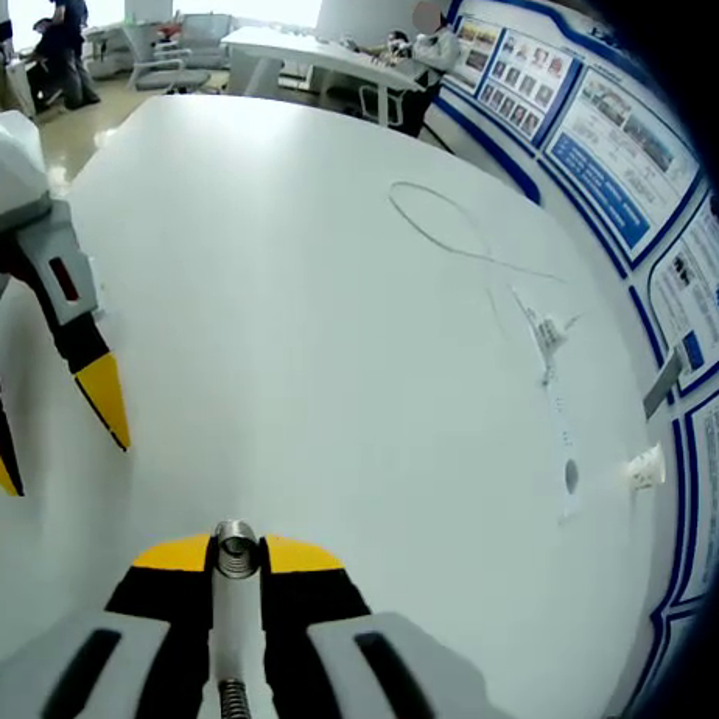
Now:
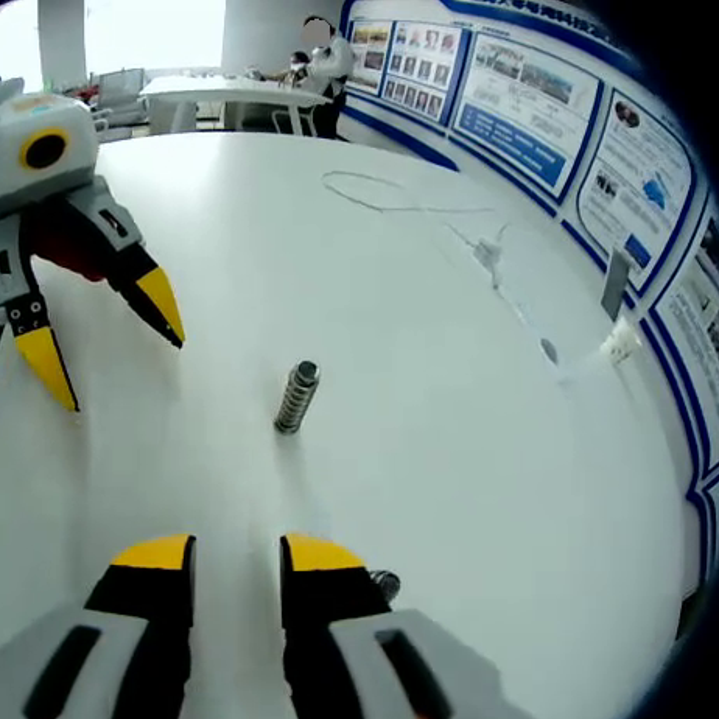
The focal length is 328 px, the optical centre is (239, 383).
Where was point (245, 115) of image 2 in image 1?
[332, 83]
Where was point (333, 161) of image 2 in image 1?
[407, 167]
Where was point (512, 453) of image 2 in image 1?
[469, 602]
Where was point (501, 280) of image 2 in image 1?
[553, 374]
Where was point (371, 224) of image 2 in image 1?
[428, 269]
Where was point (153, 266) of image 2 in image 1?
[103, 352]
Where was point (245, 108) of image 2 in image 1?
[332, 76]
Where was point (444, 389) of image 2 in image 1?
[427, 524]
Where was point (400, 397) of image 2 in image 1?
[371, 529]
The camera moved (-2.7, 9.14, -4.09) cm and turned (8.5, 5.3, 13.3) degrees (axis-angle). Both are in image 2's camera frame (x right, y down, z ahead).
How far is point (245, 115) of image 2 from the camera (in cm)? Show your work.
Same point in image 1: (332, 83)
Lens distortion: too large to triangulate
Depth by eye ≈ 199.0 cm
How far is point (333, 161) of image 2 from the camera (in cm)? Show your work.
Same point in image 1: (407, 167)
Lens distortion: too large to triangulate
Depth by eye ≈ 51.7 cm
